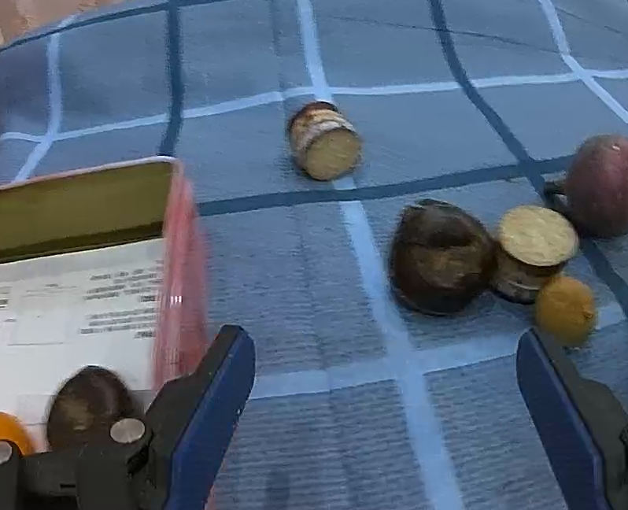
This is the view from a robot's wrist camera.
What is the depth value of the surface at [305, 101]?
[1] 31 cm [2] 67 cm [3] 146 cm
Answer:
1
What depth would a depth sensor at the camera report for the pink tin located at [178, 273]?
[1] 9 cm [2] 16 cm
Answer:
2
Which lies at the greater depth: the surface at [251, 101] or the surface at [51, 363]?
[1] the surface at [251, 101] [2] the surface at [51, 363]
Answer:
1
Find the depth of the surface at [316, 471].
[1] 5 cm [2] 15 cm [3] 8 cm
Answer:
2
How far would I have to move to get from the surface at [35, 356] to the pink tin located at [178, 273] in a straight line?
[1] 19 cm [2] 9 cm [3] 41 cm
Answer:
2
